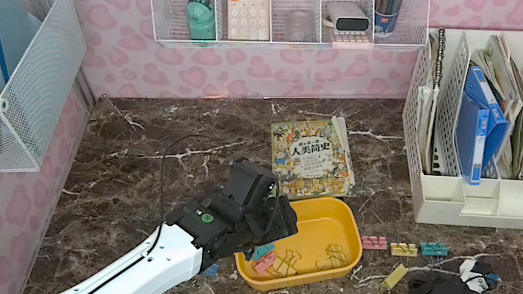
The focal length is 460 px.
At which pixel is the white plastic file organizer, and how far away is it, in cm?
(491, 114), 87.9 cm
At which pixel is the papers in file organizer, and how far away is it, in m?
(498, 64), 0.939 m
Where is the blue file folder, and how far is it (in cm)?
(482, 123), 88.2 cm
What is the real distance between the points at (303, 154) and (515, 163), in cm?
47.3
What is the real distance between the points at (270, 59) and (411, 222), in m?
0.529
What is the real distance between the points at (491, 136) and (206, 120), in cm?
67.4
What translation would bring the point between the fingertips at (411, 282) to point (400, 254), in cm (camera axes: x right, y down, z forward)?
-0.2, -3.2, 7.5
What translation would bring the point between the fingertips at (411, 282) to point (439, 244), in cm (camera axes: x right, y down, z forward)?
8.8, -4.6, 10.2
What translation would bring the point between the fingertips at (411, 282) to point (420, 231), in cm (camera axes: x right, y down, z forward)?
5.4, -6.7, 12.7
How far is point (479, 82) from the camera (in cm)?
94.3
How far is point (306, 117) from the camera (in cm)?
119.3
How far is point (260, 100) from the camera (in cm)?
124.7
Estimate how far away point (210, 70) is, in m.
1.204
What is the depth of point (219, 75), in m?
1.211
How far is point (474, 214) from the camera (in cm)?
98.2
